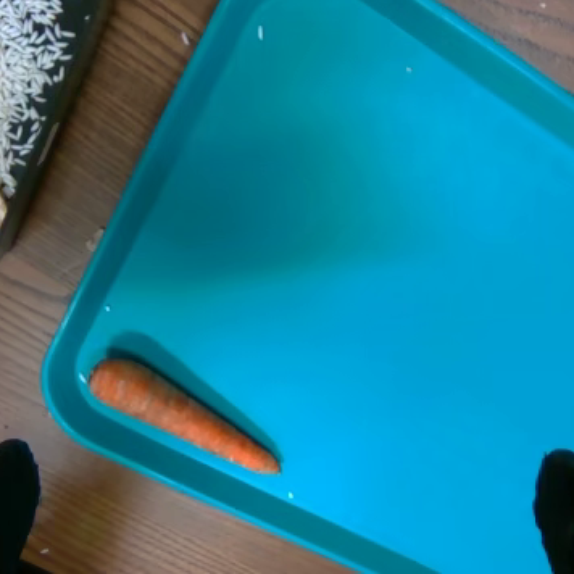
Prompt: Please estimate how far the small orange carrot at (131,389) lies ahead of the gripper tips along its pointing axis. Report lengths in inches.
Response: 6.3 in

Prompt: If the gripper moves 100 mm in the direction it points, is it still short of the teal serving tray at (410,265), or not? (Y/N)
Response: Y

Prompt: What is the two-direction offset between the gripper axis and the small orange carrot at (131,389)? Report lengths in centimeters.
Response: left: 8.5 cm / down: 10.5 cm

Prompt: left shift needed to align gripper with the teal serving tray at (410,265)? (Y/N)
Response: N

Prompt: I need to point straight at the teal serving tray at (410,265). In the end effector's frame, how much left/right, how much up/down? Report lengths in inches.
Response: right: 2.7 in / down: 1.8 in

